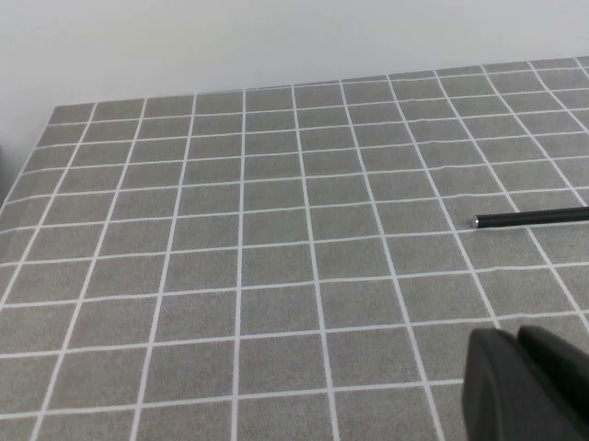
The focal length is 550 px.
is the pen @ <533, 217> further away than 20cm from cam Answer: yes
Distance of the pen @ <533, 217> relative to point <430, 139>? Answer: 12.3cm
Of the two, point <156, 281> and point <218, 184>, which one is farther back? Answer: point <218, 184>
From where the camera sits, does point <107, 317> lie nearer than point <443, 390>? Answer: no
